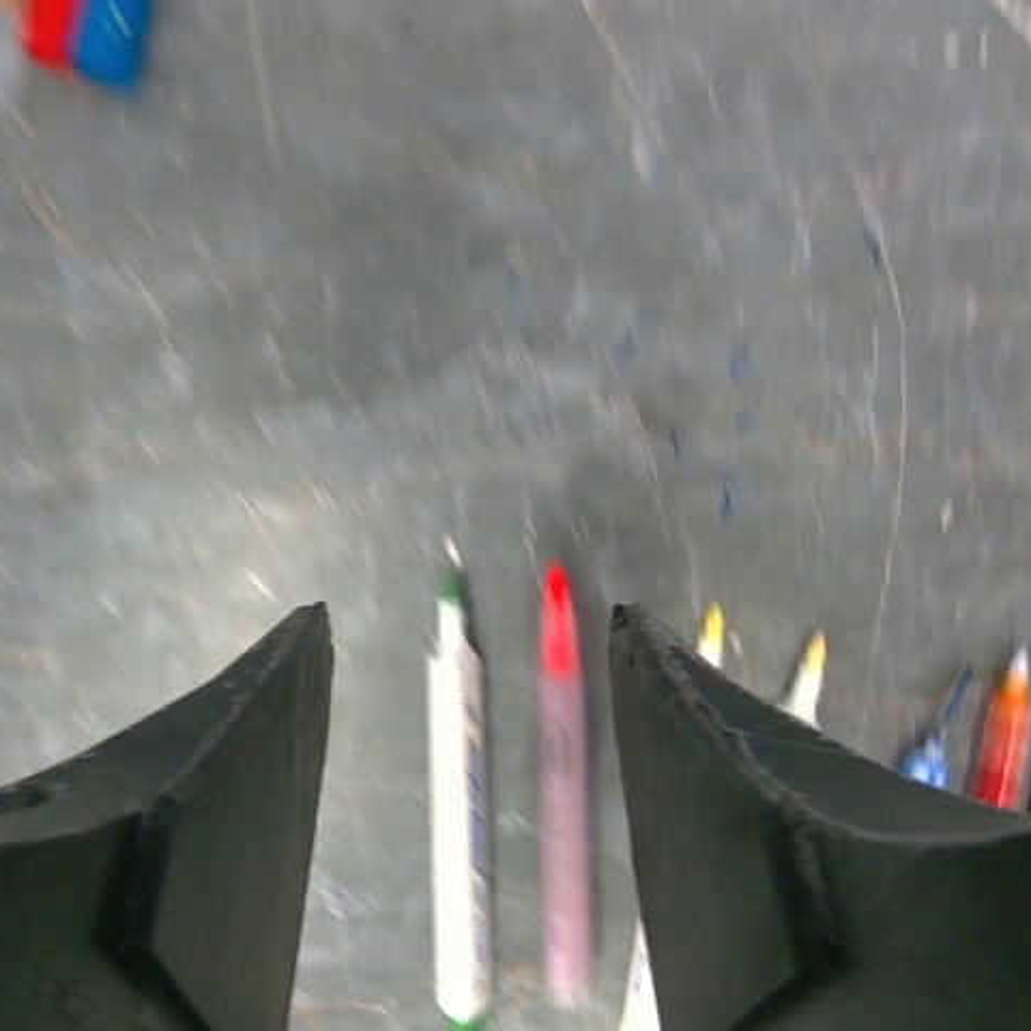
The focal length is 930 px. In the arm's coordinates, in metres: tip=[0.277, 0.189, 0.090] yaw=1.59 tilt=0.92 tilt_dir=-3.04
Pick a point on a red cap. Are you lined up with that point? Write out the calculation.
Red cap: at (557, 591)
Going straight down, the gripper lands at: (511, 594)
Error right in the image ~ 0.011 m
Error up in the image ~ 0.001 m
Image right, in the arm's axes = (cos(yaw), sin(yaw)) = (cos(1.59), sin(1.59)) = (-0.019, 1.000)
Image up, in the arm's axes = (-sin(yaw), cos(yaw)) = (-1.000, -0.019)
Move = error right * image right + error up * image up = 0.011 * (-0.019, 1.000) + 0.001 * (-1.000, -0.019) = (-0.001, 0.011) m
Goal = tip + move = (0.277, 0.189) + (-0.001, 0.011) = (0.276, 0.200) m
Length of the move = sqrt((-0.001)**2 + 0.011**2) = 0.011 m
Lined up (within 0.02 m)? 0.011 < 0.02, so yes
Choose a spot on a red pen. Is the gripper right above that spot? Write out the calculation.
Red pen: at (563, 692)
Going straight down, the gripper lands at: (511, 594)
Error right in the image ~ 0.014 m
Error up in the image ~ -0.024 m
Image right, in the arm's axes = (cos(yaw), sin(yaw)) = (cos(1.59), sin(1.59)) = (-0.019, 1.000)
Image up, in the arm's axes = (-sin(yaw), cos(yaw)) = (-1.000, -0.019)
Move = error right * image right + error up * image up = 0.014 * (-0.019, 1.000) + (-0.024) * (-1.000, -0.019) = (0.024, 0.014) m
Goal = tip + move = (0.277, 0.189) + (0.024, 0.014) = (0.301, 0.203) m
Length of the move = sqrt(0.024**2 + 0.014**2) = 0.028 m
Lined up (within 0.02 m)? 0.028 >= 0.02, so no
